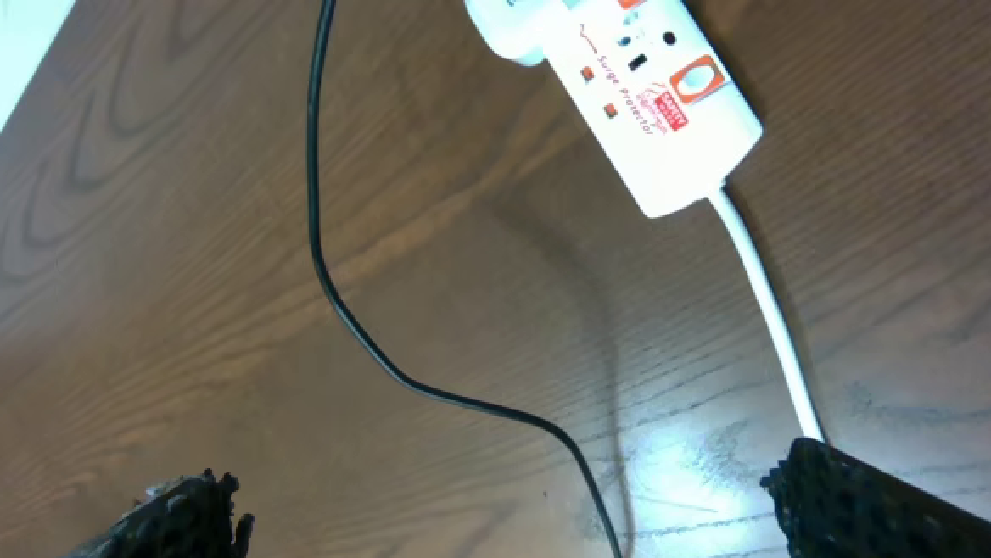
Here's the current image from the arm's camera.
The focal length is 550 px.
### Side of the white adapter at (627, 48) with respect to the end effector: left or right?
right

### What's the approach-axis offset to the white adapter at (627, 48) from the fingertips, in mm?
225

